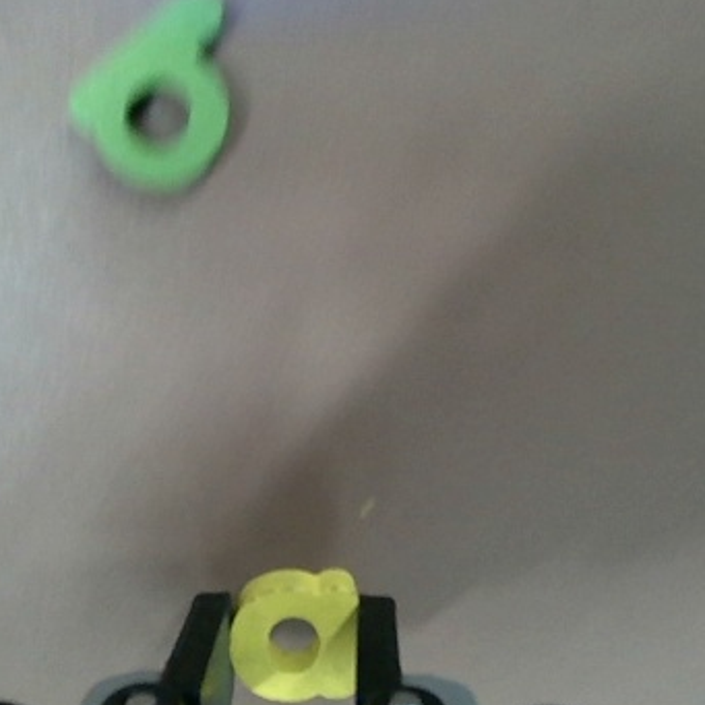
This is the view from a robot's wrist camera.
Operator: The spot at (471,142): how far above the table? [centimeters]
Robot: It's 0.0 centimetres up.
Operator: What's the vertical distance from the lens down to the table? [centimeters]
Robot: It's 15.7 centimetres up.
